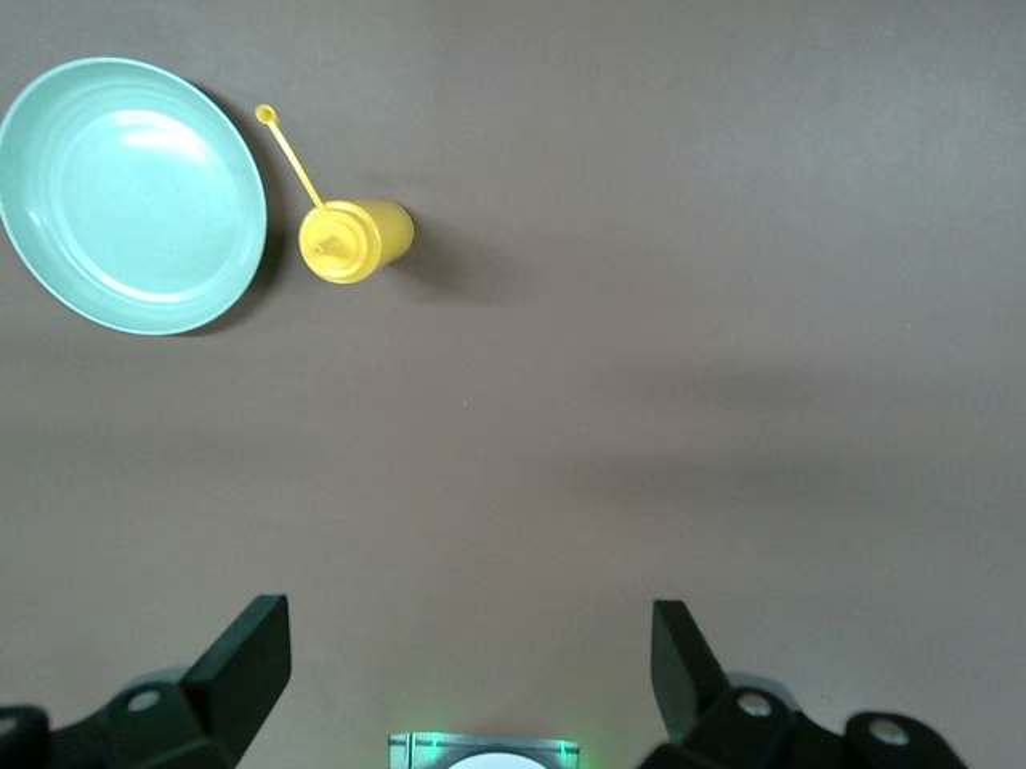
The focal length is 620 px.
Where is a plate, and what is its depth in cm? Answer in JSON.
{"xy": [133, 204], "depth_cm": 47.9}
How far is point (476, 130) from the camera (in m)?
0.469
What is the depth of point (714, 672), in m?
0.116
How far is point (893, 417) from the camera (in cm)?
53.8
